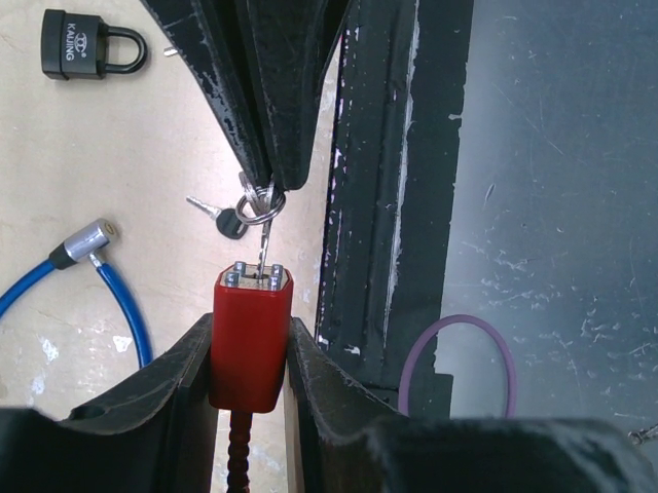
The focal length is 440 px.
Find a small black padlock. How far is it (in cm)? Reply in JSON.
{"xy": [74, 50], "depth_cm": 38.1}
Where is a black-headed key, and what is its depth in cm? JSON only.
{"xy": [222, 215], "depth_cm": 40.4}
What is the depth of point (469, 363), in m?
0.403
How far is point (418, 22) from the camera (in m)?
0.396
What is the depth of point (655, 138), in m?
0.395
